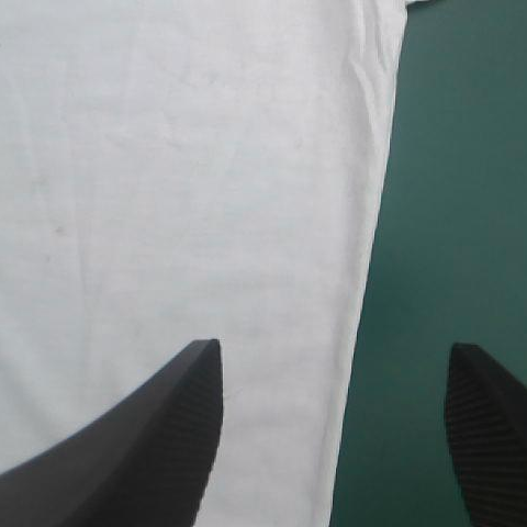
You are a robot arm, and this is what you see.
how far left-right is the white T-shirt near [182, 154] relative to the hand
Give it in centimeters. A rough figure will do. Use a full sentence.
For the fingers to line up with the white T-shirt near [182, 154], the hand should shift 7 centimeters left.
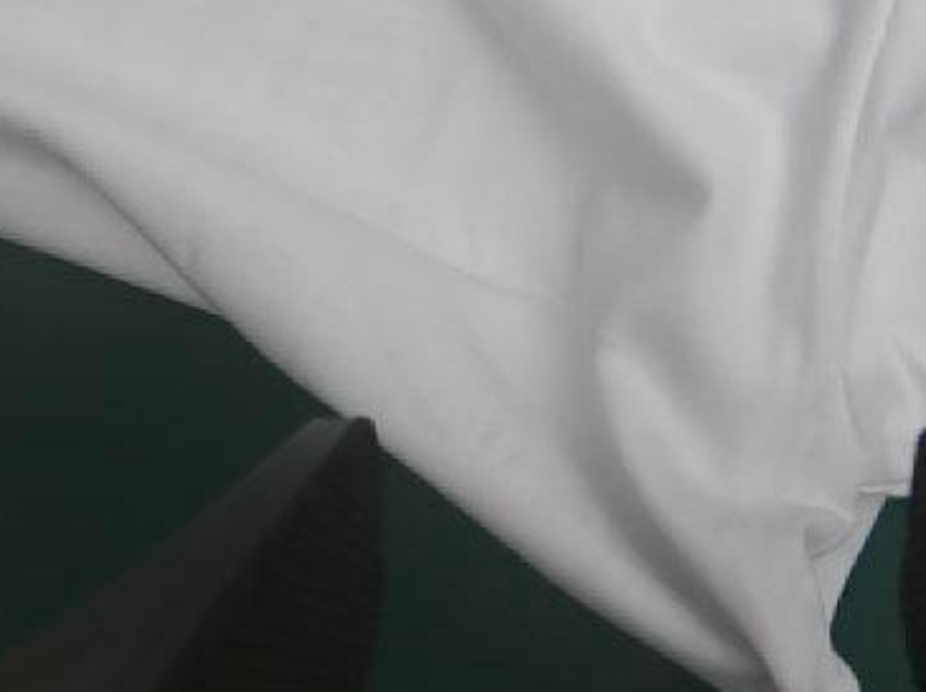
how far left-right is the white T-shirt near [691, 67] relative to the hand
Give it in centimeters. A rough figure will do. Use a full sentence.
For the fingers to line up with the white T-shirt near [691, 67], the hand should shift 1 centimeter right.
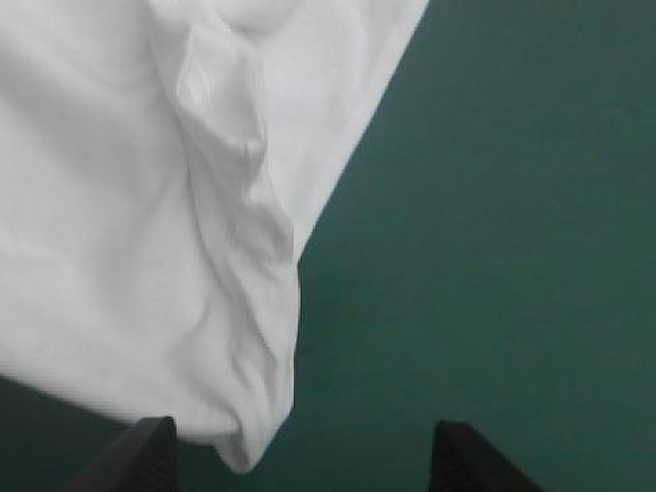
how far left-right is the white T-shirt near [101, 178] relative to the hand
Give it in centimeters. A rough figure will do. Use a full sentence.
For the fingers to line up with the white T-shirt near [101, 178], the hand should shift 7 centimeters left.
